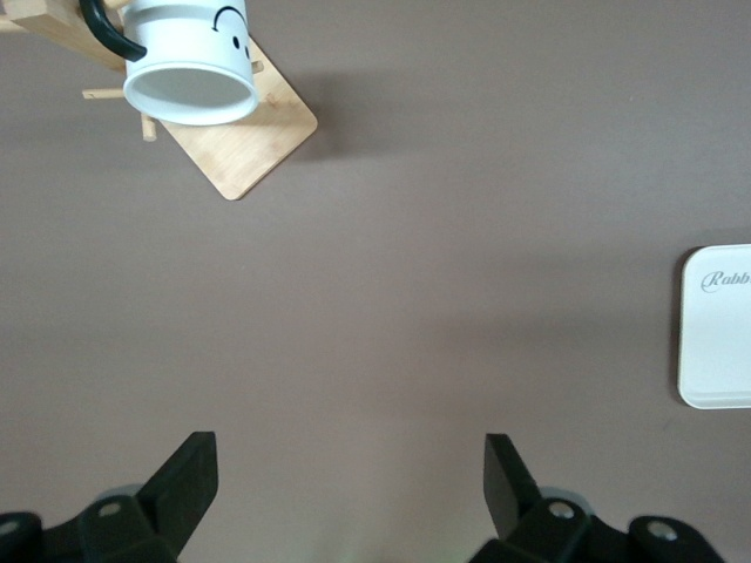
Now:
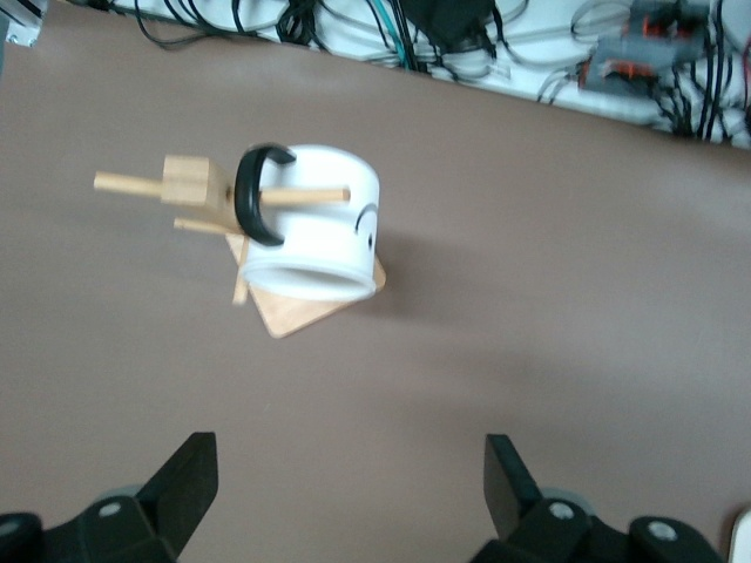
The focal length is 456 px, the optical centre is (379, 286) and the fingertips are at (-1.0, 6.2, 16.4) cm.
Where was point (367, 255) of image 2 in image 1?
[235, 53]
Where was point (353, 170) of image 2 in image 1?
out of view
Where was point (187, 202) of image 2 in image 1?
[32, 17]
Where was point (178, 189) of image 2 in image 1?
[20, 6]
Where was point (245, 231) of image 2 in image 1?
[114, 52]
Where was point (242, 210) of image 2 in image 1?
[92, 23]
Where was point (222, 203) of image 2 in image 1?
[73, 18]
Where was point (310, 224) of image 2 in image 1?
[166, 26]
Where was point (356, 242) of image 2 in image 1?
[217, 38]
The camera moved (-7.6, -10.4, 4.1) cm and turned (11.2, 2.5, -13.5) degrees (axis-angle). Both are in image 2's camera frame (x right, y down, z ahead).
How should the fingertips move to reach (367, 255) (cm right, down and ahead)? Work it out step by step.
Match in image 1: (235, 53)
Lens distortion: small
Without the rotation = (235, 53) rotated by (-11.2, -2.5, 13.5) degrees = (270, 127)
Disparity in y = 127 - 255 = -128 px
Pixels from centre = 127 - 286 = -159 px
Depth = (focal length * move down - pixels from centre * move ahead) / disparity = (456 * (-10.4) - (-159) * 4.1) / (-128) = (-4742.4 - (-651.9)) / (-128) = -4090.5 / (-128) = 32.0 cm
Right of the camera = (x - centre x) * depth / focal length = (367 - 379) * 32.0 / 456 = -0.8 cm
Down from the camera = (y - centre y) * depth / focal length = (255 - 286) * 32.0 / 456 = -2.2 cm
From the fingertips = (right, down, depth) - fingertips = (-0.8, -2.2, 32.0) - (-1.0, 6.2, 16.4) = (0.2, -8.4, 15.6) cm
If I closed now, would that point be between the fingertips? no
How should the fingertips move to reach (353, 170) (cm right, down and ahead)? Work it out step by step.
Match in image 1: out of view, so can't triangulate
Estimated depth: about 30.5 cm
Right of the camera = (x - centre x) * depth / focal length = (353 - 379) * 30.5 / 456 = -1.7 cm
Down from the camera = (y - centre y) * depth / focal length = (170 - 286) * 30.5 / 456 = -7.8 cm
From the fingertips = (right, down, depth) - fingertips = (-1.7, -7.8, 30.5) - (-1.0, 6.2, 16.4) = (-0.7, -14.0, 14.1) cm
If I closed now, would that point be between the fingertips? no
